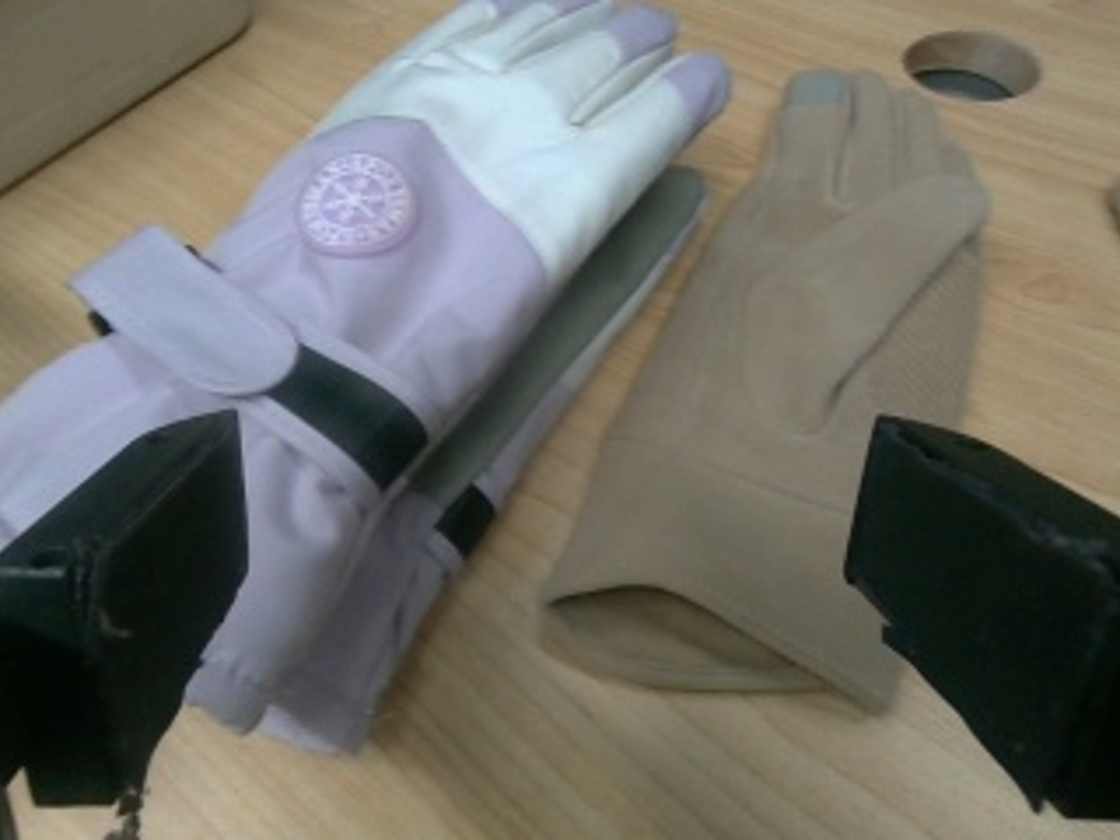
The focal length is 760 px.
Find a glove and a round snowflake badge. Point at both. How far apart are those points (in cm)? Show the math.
Glove: pixel (698, 596), depth ~ 17.7 cm
Round snowflake badge: pixel (355, 204), depth ~ 18.2 cm
Offset across the image ~ 12.3 cm
Depth offset = 18.2 - 17.7 = 0.5 cm
Straight-line distance = sqrt(offset across the image**2 + depth offset**2) = sqrt(12.3**2 + 0.5**2) = 12.3 cm
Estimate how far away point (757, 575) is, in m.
0.182
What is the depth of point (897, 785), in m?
0.168
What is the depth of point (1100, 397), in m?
0.216
